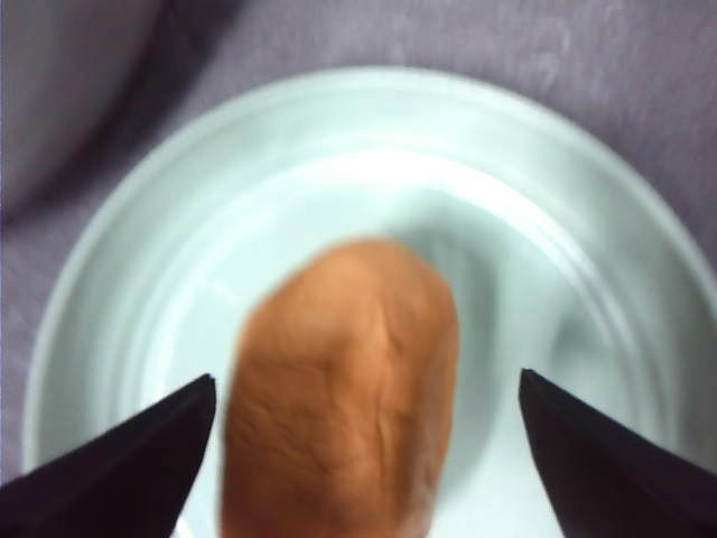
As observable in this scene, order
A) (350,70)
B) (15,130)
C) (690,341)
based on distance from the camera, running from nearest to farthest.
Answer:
(690,341)
(15,130)
(350,70)

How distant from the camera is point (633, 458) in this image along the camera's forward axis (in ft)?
0.276

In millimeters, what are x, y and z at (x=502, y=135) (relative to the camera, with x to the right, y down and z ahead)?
(38, -37, 142)

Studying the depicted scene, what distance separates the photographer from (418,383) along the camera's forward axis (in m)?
0.105

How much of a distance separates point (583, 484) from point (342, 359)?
0.168 feet

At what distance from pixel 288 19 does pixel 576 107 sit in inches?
4.20

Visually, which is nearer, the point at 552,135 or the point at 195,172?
the point at 552,135

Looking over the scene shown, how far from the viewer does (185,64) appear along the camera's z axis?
19.4 centimetres

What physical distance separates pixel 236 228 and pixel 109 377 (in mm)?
65

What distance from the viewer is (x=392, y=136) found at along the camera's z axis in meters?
0.157

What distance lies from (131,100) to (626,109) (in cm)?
17.7

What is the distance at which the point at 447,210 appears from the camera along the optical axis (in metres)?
0.158

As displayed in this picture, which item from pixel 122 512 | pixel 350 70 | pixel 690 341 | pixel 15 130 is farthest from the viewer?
pixel 350 70

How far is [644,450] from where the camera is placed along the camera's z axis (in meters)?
0.087

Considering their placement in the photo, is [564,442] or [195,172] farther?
[195,172]

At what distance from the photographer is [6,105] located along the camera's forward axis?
143 millimetres

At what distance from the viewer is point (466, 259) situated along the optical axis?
0.155m

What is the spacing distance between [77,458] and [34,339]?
5.39 inches

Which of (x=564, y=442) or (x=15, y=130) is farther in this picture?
(x=15, y=130)

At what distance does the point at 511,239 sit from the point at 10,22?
14.8cm

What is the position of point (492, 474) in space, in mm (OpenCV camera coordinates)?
(35, 59, 146)

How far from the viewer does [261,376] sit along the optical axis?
10.8cm

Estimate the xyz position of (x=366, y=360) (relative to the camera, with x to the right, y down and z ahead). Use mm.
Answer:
(0, 19, 104)
